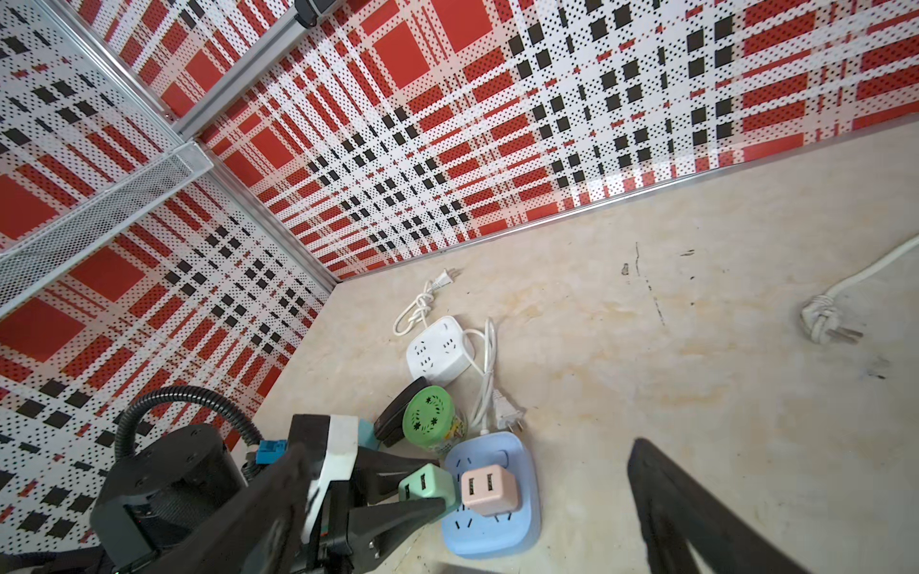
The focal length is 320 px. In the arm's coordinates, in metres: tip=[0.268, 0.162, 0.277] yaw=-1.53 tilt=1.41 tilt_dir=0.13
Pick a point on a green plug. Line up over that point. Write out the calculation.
Green plug: pixel (427, 484)
Spot straight below the gripper: below the picture
Gap right in the picture ≈ -0.124 m
Gap up in the picture ≈ 0.077 m
Picture right, in the arm's axes = (cos(yaw), sin(yaw)) = (cos(-1.53), sin(-1.53)) = (0.041, -0.999)
Picture up, in the arm's axes = (-sin(yaw), cos(yaw)) = (0.999, 0.041)
Move = gap right * picture right + gap up * picture up = -0.124 * (0.041, -0.999) + 0.077 * (0.999, 0.041) = (0.072, 0.127) m
Goal = tip + move = (0.268, 0.162) + (0.072, 0.127) = (0.340, 0.289) m
Length of the move = sqrt(0.072^2 + 0.127^2) = 0.146 m
Lined up to begin with (within 0.02 m)? 0.146 >= 0.02, so no
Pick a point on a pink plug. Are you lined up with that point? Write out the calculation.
Pink plug: pixel (487, 489)
Spot straight below the gripper: below the picture
Gap right in the picture ≈ -0.078 m
Gap up in the picture ≈ 0.072 m
Picture right, in the arm's axes = (cos(yaw), sin(yaw)) = (cos(-1.53), sin(-1.53)) = (0.041, -0.999)
Picture up, in the arm's axes = (-sin(yaw), cos(yaw)) = (0.999, 0.041)
Move = gap right * picture right + gap up * picture up = -0.078 * (0.041, -0.999) + 0.072 * (0.999, 0.041) = (0.069, 0.081) m
Goal = tip + move = (0.268, 0.162) + (0.069, 0.081) = (0.337, 0.243) m
Length of the move = sqrt(0.069^2 + 0.081^2) = 0.106 m
Lined up (within 0.02 m)? 0.106 >= 0.02, so no
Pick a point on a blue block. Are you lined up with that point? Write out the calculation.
Blue block: pixel (518, 522)
Spot straight below the gripper: below the picture
Gap right in the picture ≈ -0.071 m
Gap up in the picture ≈ 0.061 m
Picture right, in the arm's axes = (cos(yaw), sin(yaw)) = (cos(-1.53), sin(-1.53)) = (0.041, -0.999)
Picture up, in the arm's axes = (-sin(yaw), cos(yaw)) = (0.999, 0.041)
Move = gap right * picture right + gap up * picture up = -0.071 * (0.041, -0.999) + 0.061 * (0.999, 0.041) = (0.058, 0.073) m
Goal = tip + move = (0.268, 0.162) + (0.058, 0.073) = (0.326, 0.235) m
Length of the move = sqrt(0.058^2 + 0.073^2) = 0.093 m
Lined up (within 0.02 m)? 0.093 >= 0.02, so no
